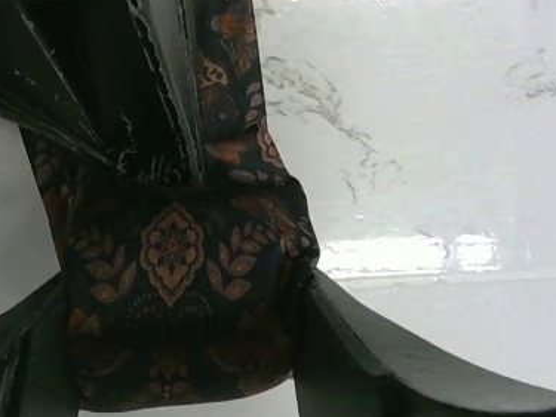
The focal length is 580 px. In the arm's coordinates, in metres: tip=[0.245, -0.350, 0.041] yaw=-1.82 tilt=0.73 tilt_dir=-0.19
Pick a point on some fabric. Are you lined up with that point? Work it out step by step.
Fabric: pixel (187, 276)
Where the gripper would land if lowered straight down: (187, 274)
Offset right in the picture ≈ 0.001 m
Offset up in the picture ≈ 0.004 m
Picture right, in the arm's axes = (cos(yaw), sin(yaw)) = (cos(-1.82), sin(-1.82)) = (-0.247, -0.969)
Picture up, in the arm's axes = (-sin(yaw), cos(yaw)) = (0.969, -0.247)
Move = offset right × picture right + offset up × picture up = 0.001 × (-0.247, -0.969) + 0.004 × (0.969, -0.247) = (0.004, -0.002) m
New position = tip + move = (0.245, -0.350) + (0.004, -0.002) = (0.249, -0.352) m
Distance to move = √(0.004² + (-0.002)²) = 0.004 m
Lined up (within 0.02 m)? 0.004 < 0.02, so yes
